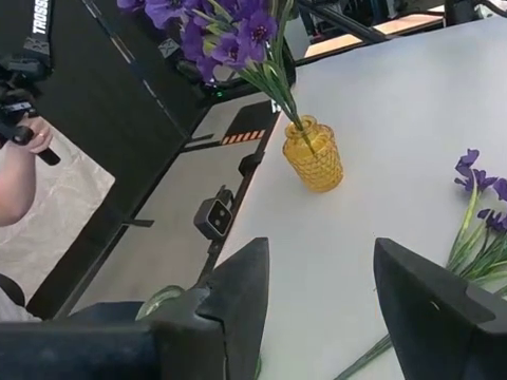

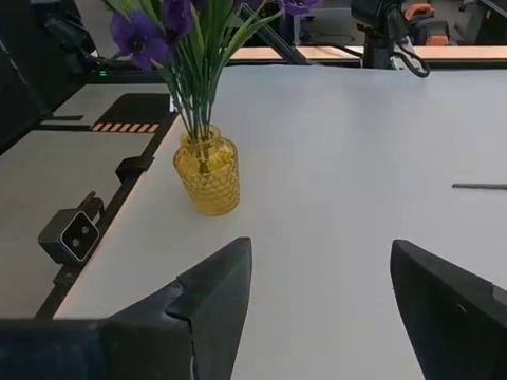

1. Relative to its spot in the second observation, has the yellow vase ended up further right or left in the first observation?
right
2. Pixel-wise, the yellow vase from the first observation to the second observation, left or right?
left
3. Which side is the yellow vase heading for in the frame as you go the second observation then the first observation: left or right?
right
